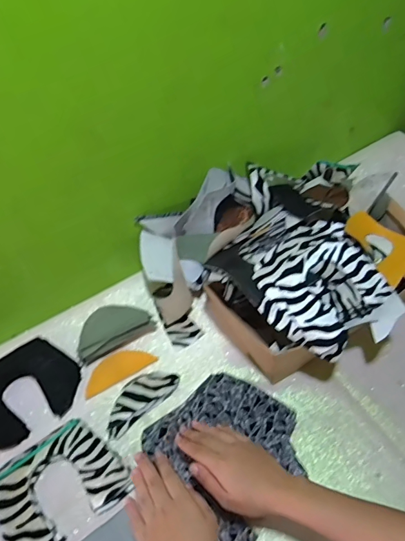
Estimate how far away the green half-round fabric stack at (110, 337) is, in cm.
66.3
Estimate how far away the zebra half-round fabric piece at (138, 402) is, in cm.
61.9
